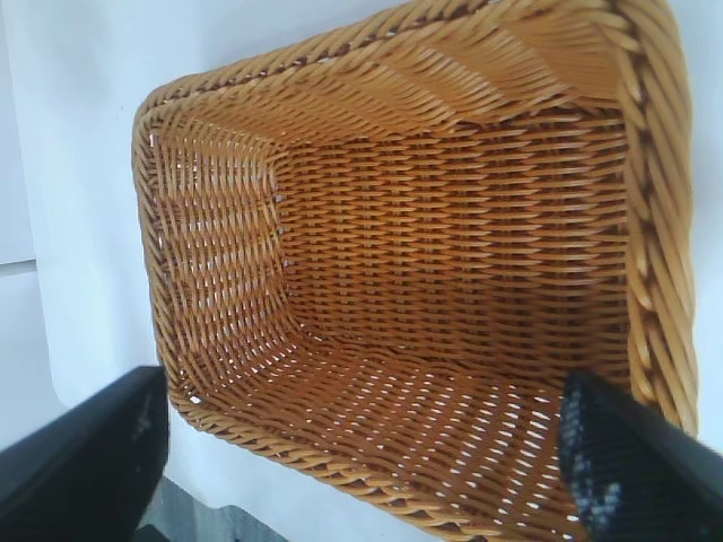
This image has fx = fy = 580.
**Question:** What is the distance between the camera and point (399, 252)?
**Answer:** 0.309m

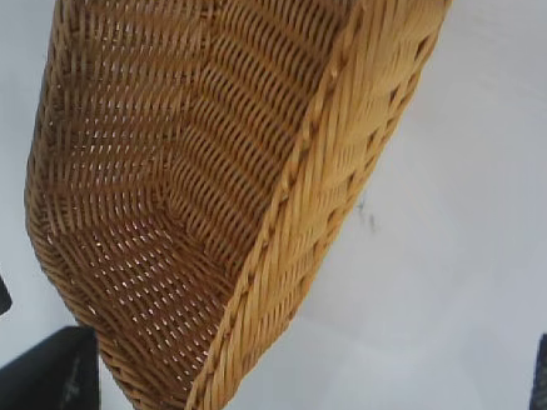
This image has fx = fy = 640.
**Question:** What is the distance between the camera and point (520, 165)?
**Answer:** 0.250m

